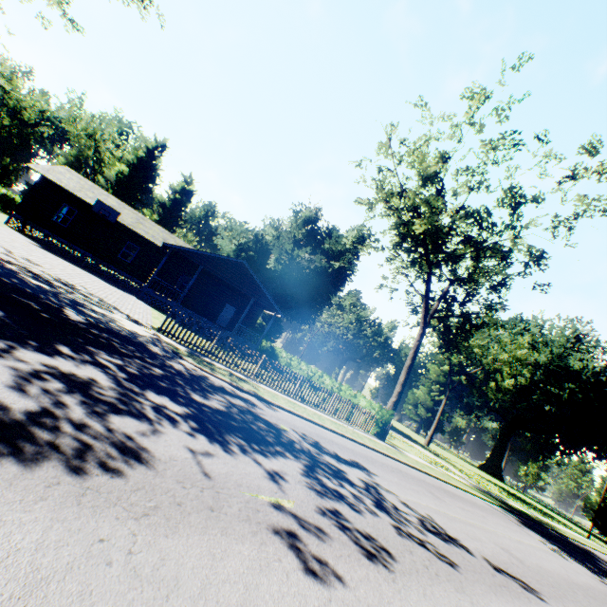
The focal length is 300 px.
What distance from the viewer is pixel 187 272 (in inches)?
1107

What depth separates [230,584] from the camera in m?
2.68

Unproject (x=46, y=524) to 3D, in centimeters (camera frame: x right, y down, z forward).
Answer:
(-194, 168, 230)

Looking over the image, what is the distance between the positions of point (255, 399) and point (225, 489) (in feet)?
22.1

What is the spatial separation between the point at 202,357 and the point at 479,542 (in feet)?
35.7

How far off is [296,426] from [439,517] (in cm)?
482

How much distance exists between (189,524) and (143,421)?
2.07 metres

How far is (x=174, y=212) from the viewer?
208ft

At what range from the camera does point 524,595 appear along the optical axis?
6.26m

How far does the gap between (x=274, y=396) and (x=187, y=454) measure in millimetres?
8437

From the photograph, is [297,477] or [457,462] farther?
[457,462]

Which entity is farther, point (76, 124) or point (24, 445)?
point (76, 124)

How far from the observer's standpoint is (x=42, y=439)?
312cm

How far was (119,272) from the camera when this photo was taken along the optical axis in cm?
2578

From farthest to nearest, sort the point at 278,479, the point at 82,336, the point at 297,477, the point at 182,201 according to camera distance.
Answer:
the point at 182,201
the point at 82,336
the point at 297,477
the point at 278,479

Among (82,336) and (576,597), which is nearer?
(82,336)

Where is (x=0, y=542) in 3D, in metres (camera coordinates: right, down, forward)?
(-2.01, 1.59, 2.01)

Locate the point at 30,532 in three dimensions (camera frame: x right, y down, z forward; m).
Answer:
(-1.96, 1.64, 2.18)

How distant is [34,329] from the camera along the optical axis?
581 centimetres

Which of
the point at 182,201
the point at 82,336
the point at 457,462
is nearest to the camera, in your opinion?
the point at 82,336

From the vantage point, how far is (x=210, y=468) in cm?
440

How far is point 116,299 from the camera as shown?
16.0m

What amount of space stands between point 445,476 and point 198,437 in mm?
18500
